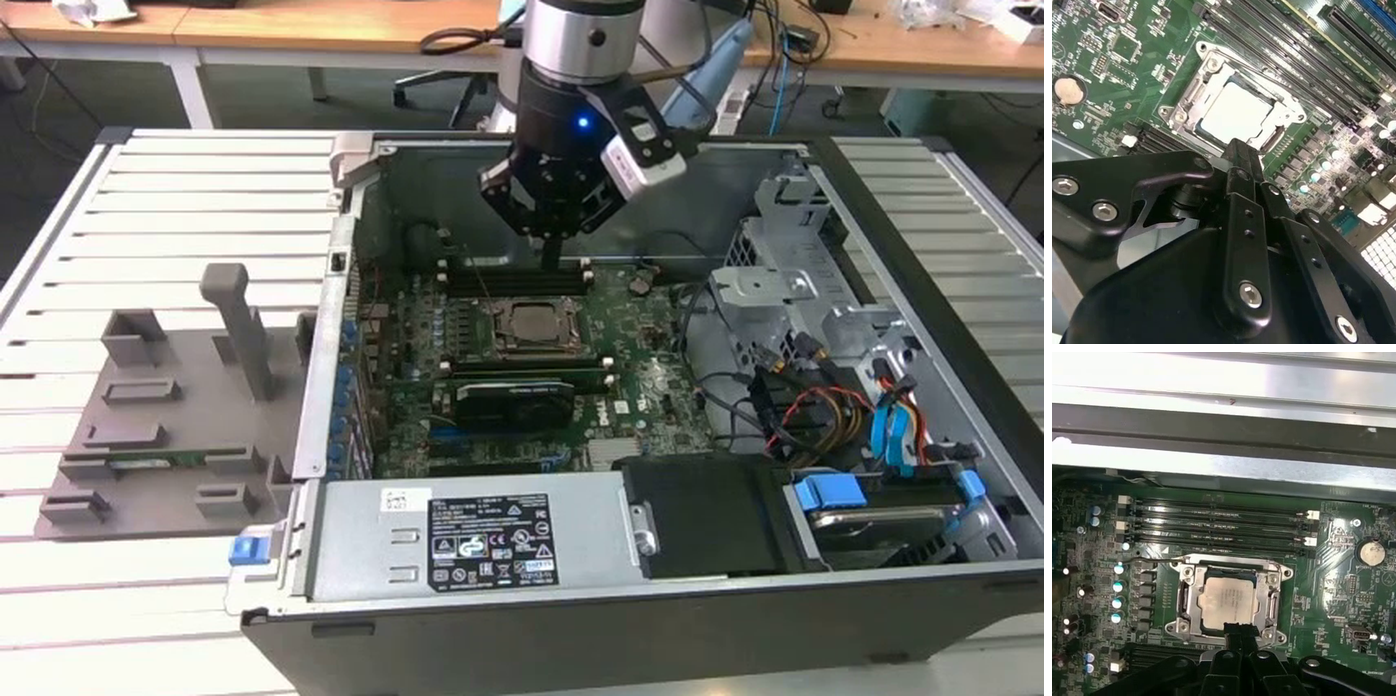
Question: How far from the camera would you say the cpu at (1235, 113) is in centimeters?
Answer: approx. 22.0 cm

Question: distance from the round coin battery at (1067, 88) to the cpu at (1235, 113) in centimeters?
Answer: approx. 12.7 cm

Question: Where along the depth axis is the motherboard at (1121, 49), counting from the camera in centimeters?
Answer: approx. 20.1 cm

Question: What's the range from the camera to the round coin battery at (1067, 88) in centimeters?
Answer: approx. 20.6 cm

Question: What's the z-distance of the point at (1134, 298) from the camera in centimeters?
Answer: approx. 5.8 cm

Question: What depth would a depth sensor at the camera report for the point at (1117, 74) in centimeters?
Answer: approx. 20.9 cm

Question: What distance separates the point at (1147, 95) from the camera in centimeters?
Answer: approx. 21.8 cm

Question: At what distance from the camera does the point at (1338, 102) appear in centimeters?
Answer: approx. 22.7 cm

